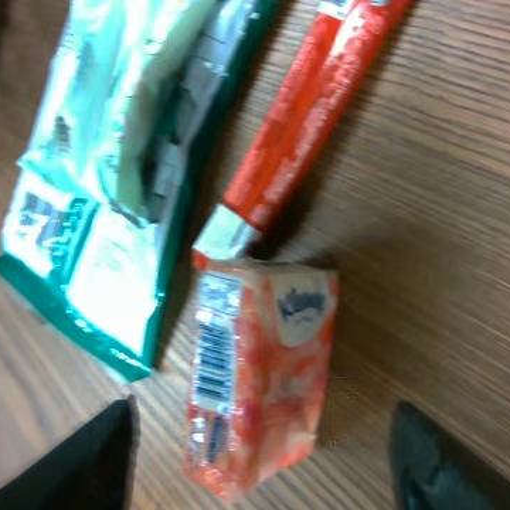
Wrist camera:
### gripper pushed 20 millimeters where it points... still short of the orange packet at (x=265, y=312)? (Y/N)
Y.

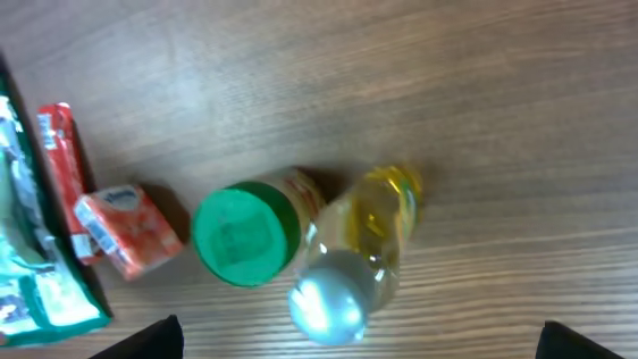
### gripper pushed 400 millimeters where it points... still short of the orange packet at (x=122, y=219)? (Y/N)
N.

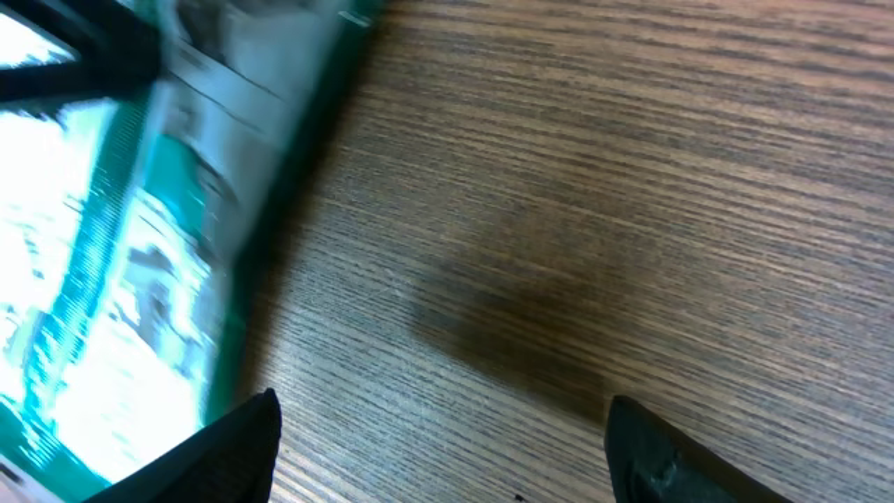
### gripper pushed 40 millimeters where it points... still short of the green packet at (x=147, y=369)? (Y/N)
Y.

